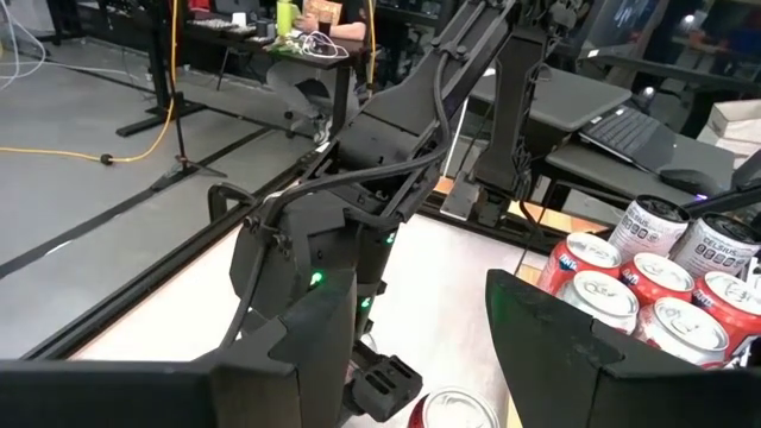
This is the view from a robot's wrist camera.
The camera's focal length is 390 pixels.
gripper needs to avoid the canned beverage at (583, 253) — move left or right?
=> Left
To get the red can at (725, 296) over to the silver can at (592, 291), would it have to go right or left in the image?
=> Left
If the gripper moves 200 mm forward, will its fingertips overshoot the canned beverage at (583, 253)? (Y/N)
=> N
